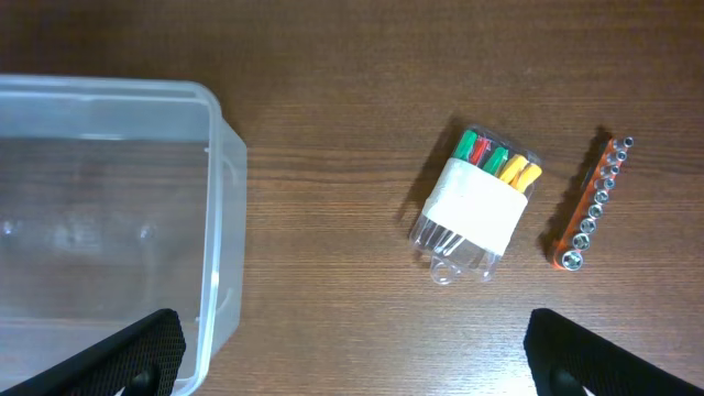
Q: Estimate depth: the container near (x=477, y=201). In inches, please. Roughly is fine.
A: 11 in
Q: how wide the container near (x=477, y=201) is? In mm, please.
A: 70 mm
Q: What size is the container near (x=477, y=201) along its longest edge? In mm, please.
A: 131 mm
